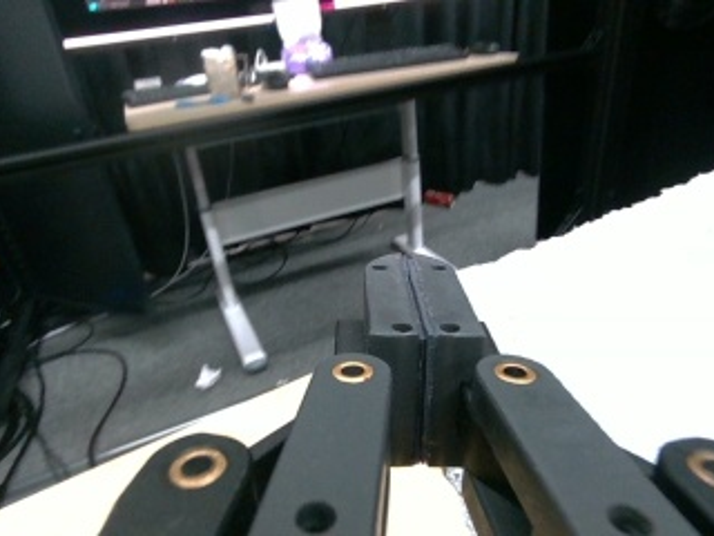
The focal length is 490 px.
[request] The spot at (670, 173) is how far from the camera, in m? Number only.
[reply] 1.30
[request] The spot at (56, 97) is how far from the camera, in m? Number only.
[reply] 1.18
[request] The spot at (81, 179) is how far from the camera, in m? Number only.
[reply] 1.28
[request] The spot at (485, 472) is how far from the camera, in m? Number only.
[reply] 0.07
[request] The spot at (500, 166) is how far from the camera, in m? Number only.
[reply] 2.45
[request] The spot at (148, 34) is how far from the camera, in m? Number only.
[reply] 1.25
